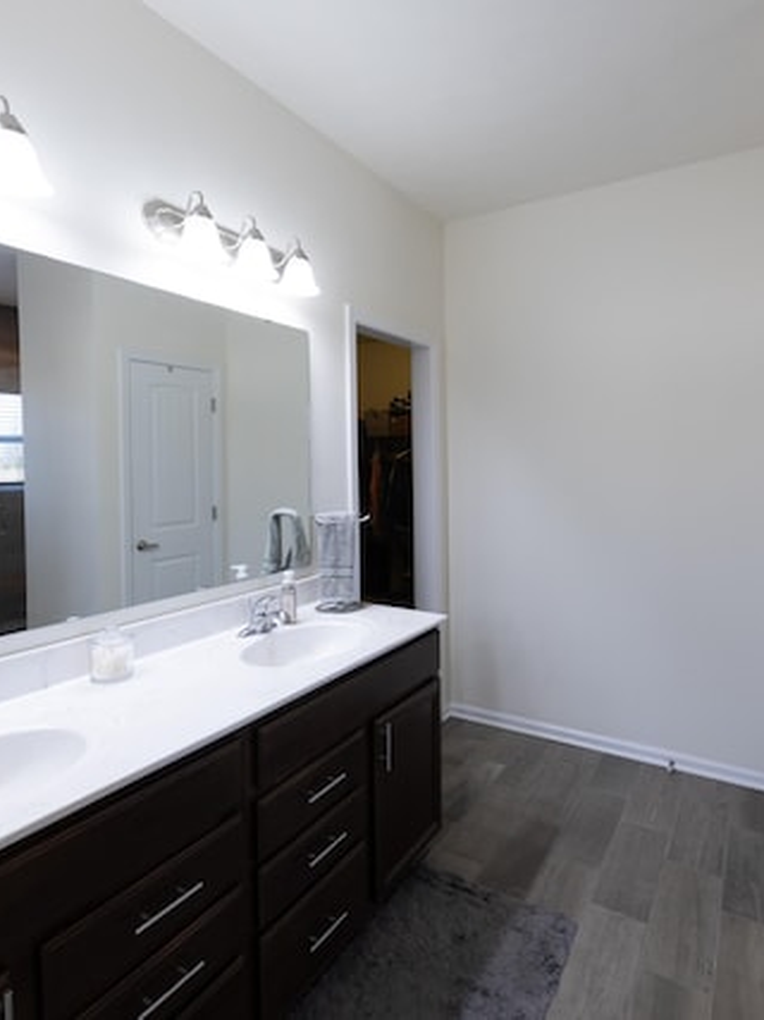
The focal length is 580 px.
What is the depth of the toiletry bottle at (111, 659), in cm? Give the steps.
Opposite edges: (111, 629), (111, 683)
True size ≈ 13.9 cm
Apparent size = 683 - 629 = 54 px
Distance from the camera = focal length * true size / apparent size = 580 * 13.9 / 54 = 149.3 cm
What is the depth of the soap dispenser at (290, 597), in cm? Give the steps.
Opposite edges: (288, 570), (289, 624)
True size ≈ 19.0 cm
Apparent size = sqrt((289 - 288)^2 + (624 - 570)^2) = 54 px
Distance from the camera = focal length * true size / apparent size = 580 * 19.0 / 54 = 204.1 cm
